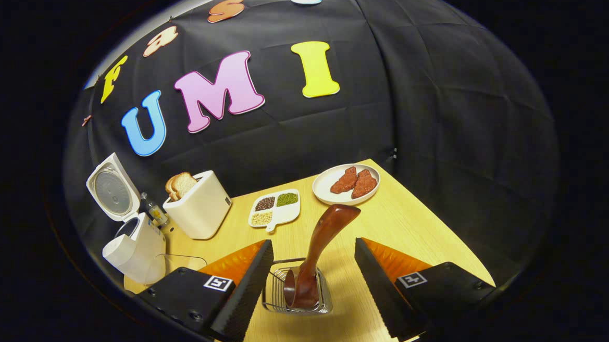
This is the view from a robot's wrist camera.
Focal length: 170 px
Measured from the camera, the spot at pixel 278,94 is 60.2 cm away.
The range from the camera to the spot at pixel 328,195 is 46.8 cm.
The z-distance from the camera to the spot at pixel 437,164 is 55.6 cm.
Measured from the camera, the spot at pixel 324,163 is 75.6 cm away.
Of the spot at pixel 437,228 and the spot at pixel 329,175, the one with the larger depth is the spot at pixel 329,175.
